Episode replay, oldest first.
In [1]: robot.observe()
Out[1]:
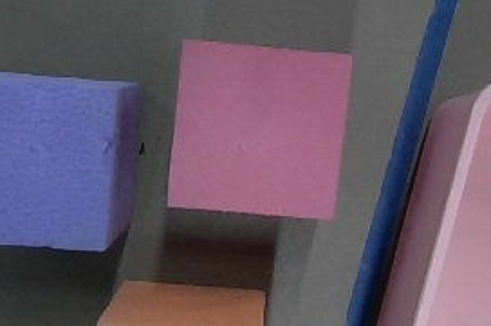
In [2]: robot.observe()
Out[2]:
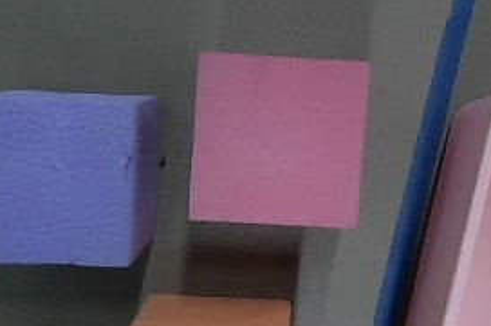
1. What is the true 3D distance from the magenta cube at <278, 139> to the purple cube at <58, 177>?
8 cm.
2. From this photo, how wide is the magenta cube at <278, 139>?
6 cm.
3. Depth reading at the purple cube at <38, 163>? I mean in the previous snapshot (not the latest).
29 cm.
